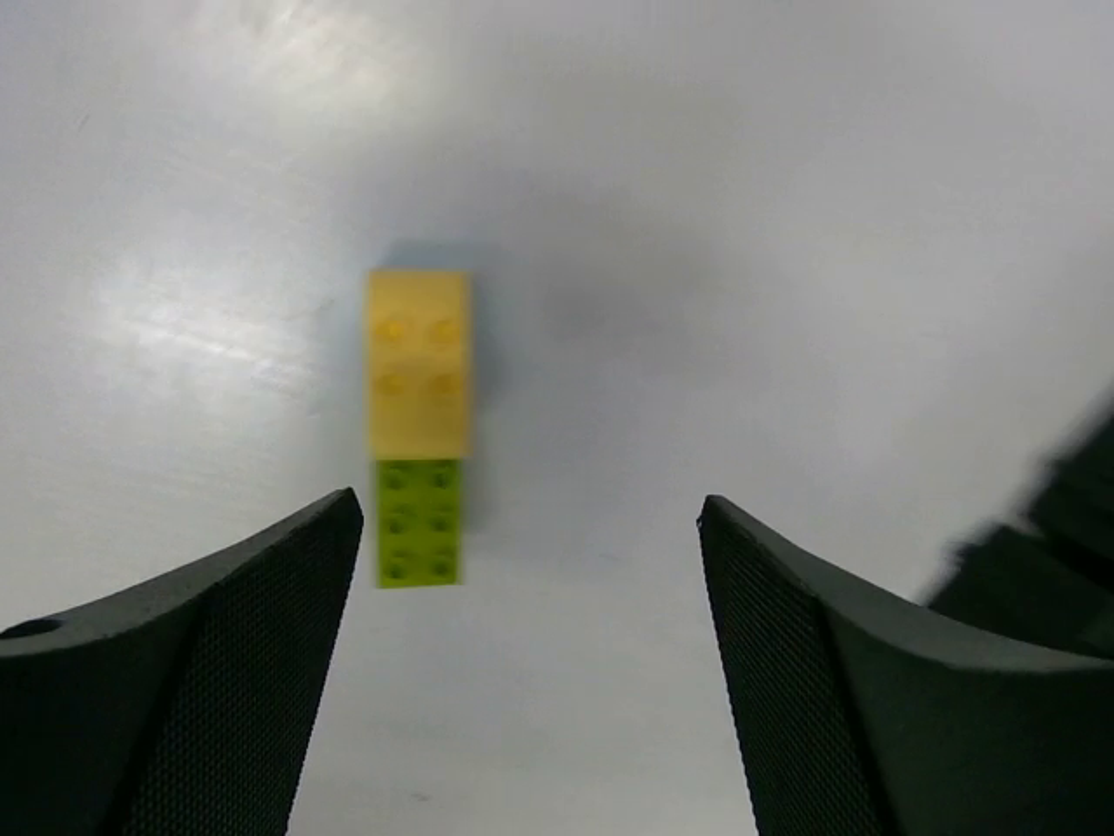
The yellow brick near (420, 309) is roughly 1.3 inches across.
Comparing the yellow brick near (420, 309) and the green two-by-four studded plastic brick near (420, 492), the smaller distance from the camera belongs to the yellow brick.
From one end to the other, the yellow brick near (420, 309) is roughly 2.4 inches.
